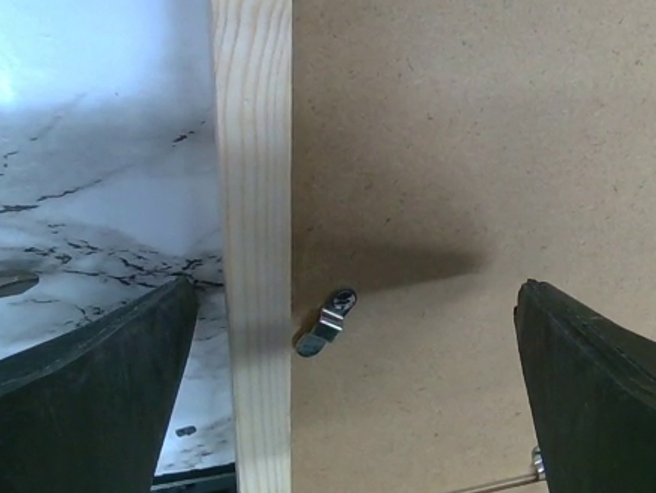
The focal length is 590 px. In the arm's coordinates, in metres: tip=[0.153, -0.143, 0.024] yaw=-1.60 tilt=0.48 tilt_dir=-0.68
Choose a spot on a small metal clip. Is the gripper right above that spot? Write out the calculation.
Small metal clip: at (325, 322)
Where the gripper would land: (346, 273)
Gap right in the image ~ -0.007 m
Gap up in the image ~ -0.013 m
Image right, in the arm's axes = (cos(yaw), sin(yaw)) = (cos(-1.60), sin(-1.60)) = (-0.029, -1.000)
Image up, in the arm's axes = (-sin(yaw), cos(yaw)) = (1.000, -0.029)
Move = gap right * image right + gap up * image up = -0.007 * (-0.029, -1.000) + (-0.013) * (1.000, -0.029) = (-0.013, 0.007) m
Goal = tip + move = (0.153, -0.143) + (-0.013, 0.007) = (0.140, -0.136) m
Distance to move = sqrt((-0.013)**2 + 0.007**2) = 0.015 m
Lined up (within 0.02 m)? 0.015 < 0.02, so yes
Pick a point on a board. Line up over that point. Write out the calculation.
Board: at (572, 83)
Where the gripper would land: (346, 273)
Gap right in the image ~ 0.063 m
Gap up in the image ~ 0.047 m
Image right, in the arm's axes = (cos(yaw), sin(yaw)) = (cos(-1.60), sin(-1.60)) = (-0.029, -1.000)
Image up, in the arm's axes = (-sin(yaw), cos(yaw)) = (1.000, -0.029)
Move = gap right * image right + gap up * image up = 0.063 * (-0.029, -1.000) + 0.047 * (1.000, -0.029) = (0.045, -0.064) m
Goal = tip + move = (0.153, -0.143) + (0.045, -0.064) = (0.198, -0.207) m
Distance to move = sqrt(0.045**2 + (-0.064)**2) = 0.078 m
Lined up to begin with (within 0.02 m)? 0.078 >= 0.02, so no
